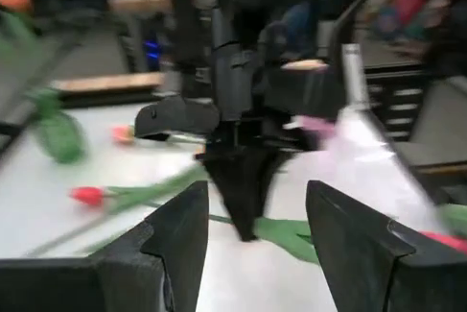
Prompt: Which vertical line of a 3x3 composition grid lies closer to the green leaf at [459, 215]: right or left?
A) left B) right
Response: B) right

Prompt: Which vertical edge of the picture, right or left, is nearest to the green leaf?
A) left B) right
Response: B) right

